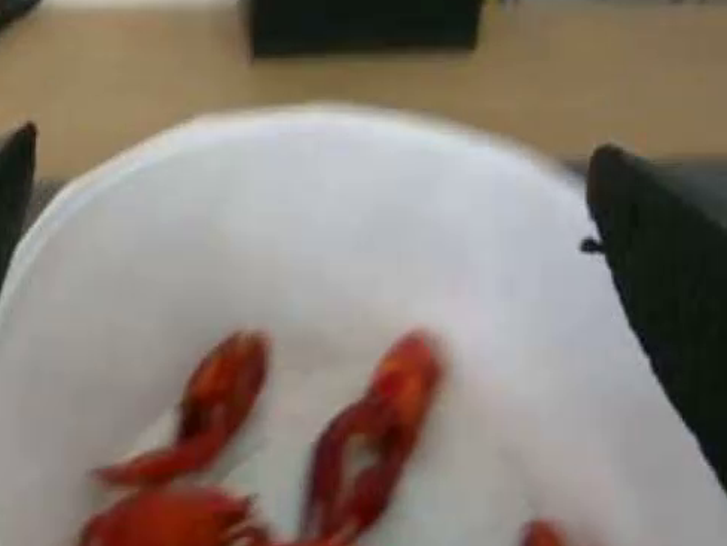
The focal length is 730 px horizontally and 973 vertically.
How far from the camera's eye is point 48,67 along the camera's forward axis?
1.842 feet

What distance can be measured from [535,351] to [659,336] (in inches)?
7.21

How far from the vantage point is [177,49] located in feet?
1.990

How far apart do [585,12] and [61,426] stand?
0.647 m

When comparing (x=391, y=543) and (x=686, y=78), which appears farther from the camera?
(x=686, y=78)

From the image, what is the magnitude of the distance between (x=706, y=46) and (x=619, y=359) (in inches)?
20.81

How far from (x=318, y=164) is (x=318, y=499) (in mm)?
107

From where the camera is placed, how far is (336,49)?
0.612 meters

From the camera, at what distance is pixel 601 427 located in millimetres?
274

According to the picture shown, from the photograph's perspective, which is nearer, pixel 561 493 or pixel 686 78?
pixel 561 493

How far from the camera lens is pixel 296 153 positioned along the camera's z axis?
0.318m

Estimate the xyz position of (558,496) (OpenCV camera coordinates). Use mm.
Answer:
(70, 61, 290)

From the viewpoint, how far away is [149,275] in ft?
0.964

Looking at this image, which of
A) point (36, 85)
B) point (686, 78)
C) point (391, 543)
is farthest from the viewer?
point (686, 78)

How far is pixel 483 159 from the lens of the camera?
30.6cm

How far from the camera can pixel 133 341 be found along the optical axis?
0.937 ft

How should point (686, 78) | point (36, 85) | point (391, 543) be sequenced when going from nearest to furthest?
1. point (391, 543)
2. point (36, 85)
3. point (686, 78)

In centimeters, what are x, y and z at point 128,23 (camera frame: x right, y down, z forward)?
(-22.0, -17.5, 64.2)

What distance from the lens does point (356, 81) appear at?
591 mm

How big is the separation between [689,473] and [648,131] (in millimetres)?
379

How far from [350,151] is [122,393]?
0.124 metres

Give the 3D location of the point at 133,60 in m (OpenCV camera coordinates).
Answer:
(-0.196, -0.135, 0.584)

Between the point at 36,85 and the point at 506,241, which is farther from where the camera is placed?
the point at 36,85
